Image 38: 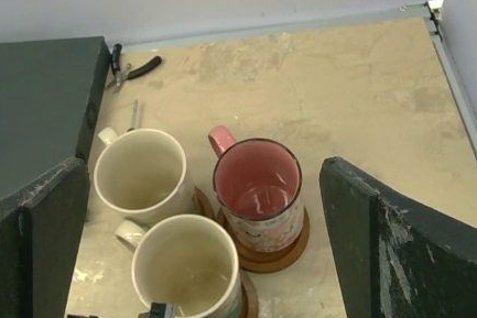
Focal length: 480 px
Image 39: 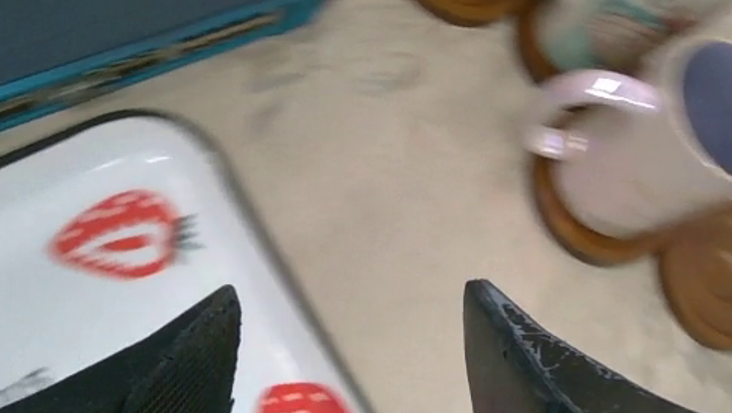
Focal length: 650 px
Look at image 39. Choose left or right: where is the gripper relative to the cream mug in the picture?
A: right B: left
B
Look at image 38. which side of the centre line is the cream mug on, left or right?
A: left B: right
A
